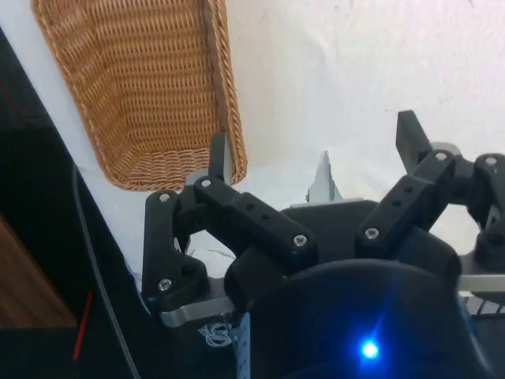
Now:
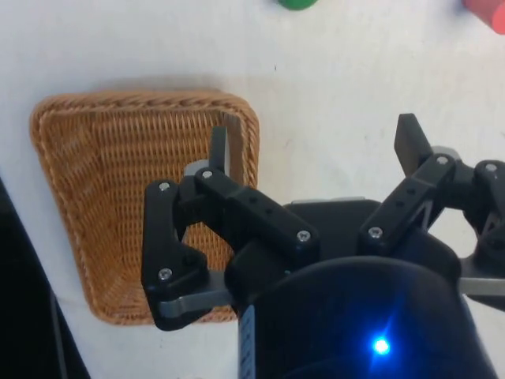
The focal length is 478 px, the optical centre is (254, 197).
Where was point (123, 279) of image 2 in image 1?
[132, 153]
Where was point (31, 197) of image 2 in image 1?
[46, 78]
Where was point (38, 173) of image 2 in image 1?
[49, 54]
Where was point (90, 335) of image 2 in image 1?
[114, 208]
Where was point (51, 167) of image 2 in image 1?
[53, 42]
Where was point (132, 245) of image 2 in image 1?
[136, 122]
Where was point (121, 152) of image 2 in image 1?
[114, 30]
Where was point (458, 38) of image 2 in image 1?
out of view
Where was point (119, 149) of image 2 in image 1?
[112, 27]
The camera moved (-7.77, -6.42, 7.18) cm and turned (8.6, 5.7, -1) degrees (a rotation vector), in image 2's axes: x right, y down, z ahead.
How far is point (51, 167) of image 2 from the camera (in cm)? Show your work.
Same point in image 1: (53, 42)
Lens distortion: small
Without the rotation = (53, 42) rotated by (-8.6, -5.7, 1) degrees = (6, 109)
Disparity in y = 109 − 167 = -58 px
Pixels from centre = 109 − 197 = -88 px
Depth = (focal length × move down − pixels from centre × move ahead) ÷ disparity = (478 × (-6.42) − (-88) × 7.18) ÷ (-58) = (-3068.76 − (-631.84)) ÷ (-58) = -2436.92 ÷ (-58) = 42.0 cm
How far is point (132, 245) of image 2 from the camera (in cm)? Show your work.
Same point in image 1: (136, 122)
Lens distortion: small
Without the rotation = (136, 122) rotated by (-8.6, -5.7, 1) degrees = (87, 191)
Disparity in y = 191 − 245 = -54 px
Pixels from centre = 191 − 197 = -6 px
Depth = (focal length × move down − pixels from centre × move ahead) ÷ disparity = (478 × (-6.42) − (-6) × 7.18) ÷ (-54) = (-3068.76 − (-43.08)) ÷ (-54) = -3025.68 ÷ (-54) = 56.0 cm
